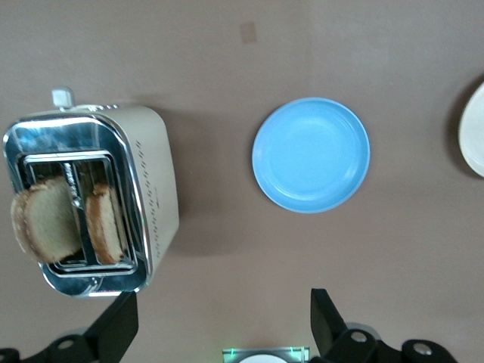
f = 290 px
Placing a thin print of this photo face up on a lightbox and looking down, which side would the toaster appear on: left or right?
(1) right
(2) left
2
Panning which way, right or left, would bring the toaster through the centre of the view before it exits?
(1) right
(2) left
2
